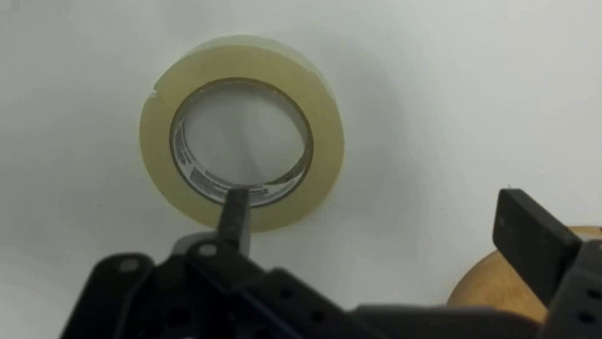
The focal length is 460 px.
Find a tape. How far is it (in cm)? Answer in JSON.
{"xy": [240, 59], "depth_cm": 24.0}
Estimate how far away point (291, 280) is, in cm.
9.7
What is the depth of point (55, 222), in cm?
31.5
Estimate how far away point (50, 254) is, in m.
0.33
